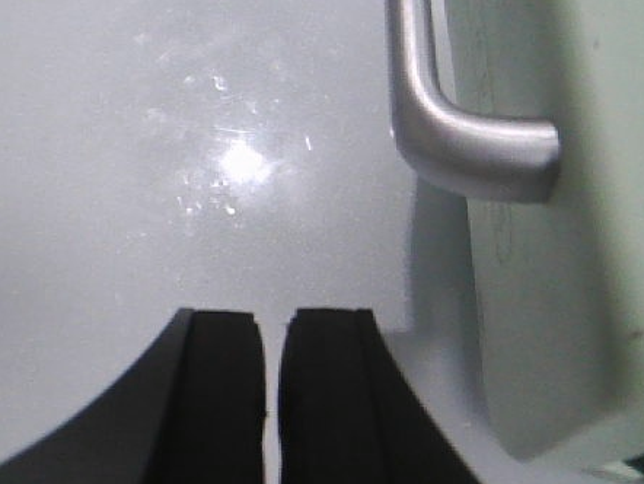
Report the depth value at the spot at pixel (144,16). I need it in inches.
The spot at pixel (144,16) sits about 18.2 in away.

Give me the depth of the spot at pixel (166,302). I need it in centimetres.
38.8 cm.

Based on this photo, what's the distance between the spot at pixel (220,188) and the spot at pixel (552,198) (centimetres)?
Roughly 26.5 cm in a straight line.

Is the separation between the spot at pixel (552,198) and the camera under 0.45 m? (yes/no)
yes

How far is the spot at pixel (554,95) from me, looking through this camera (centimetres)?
Depth: 17.8 cm.

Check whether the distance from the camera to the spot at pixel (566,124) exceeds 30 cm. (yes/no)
no

